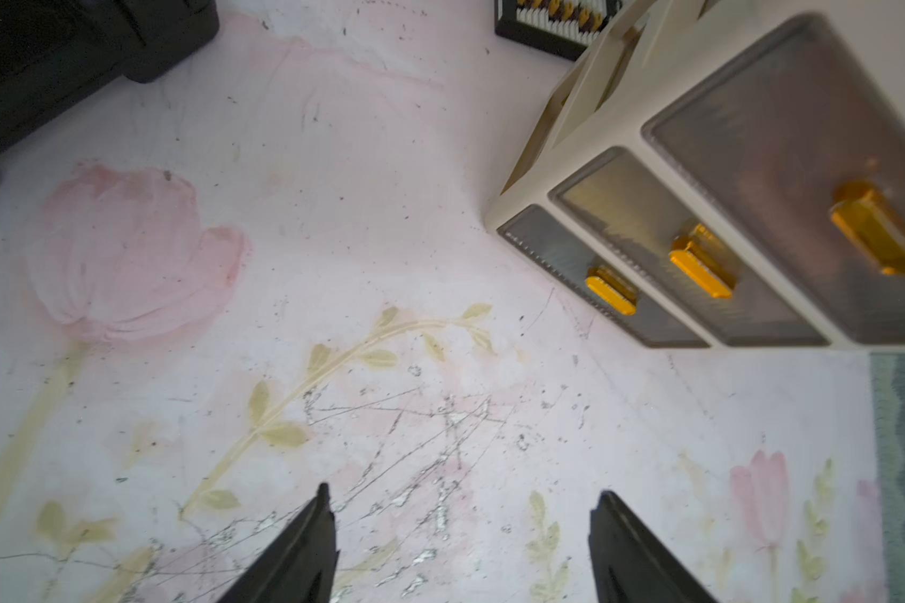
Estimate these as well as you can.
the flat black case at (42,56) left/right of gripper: Left
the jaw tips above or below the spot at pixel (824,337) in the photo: Below
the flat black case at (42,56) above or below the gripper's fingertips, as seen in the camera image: Above
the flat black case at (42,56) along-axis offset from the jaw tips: 162 mm
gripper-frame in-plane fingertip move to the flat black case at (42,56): Left: 221 mm, up: 115 mm
